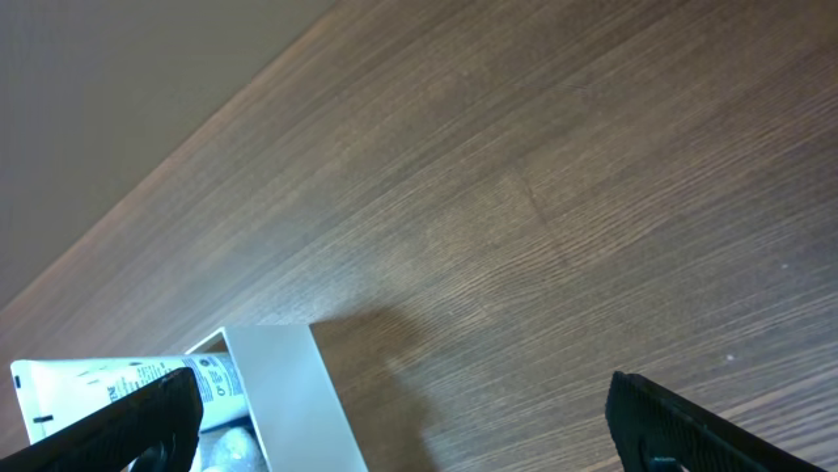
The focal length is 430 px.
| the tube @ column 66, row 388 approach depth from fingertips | 10.6 centimetres |
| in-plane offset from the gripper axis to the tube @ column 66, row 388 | Left 19.7 centimetres, down 10.6 centimetres |
